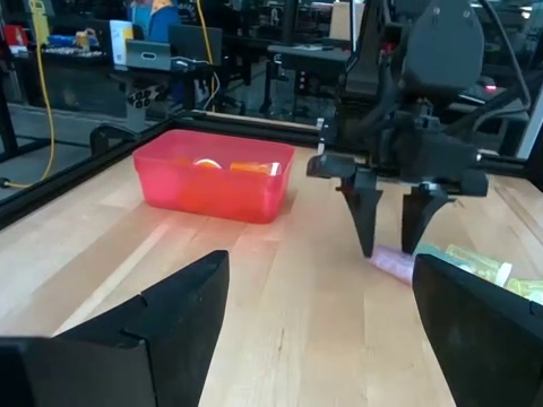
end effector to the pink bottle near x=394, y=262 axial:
9.4 inches.
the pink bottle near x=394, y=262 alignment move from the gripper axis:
Right: 3.8 inches / down: 5.0 inches.
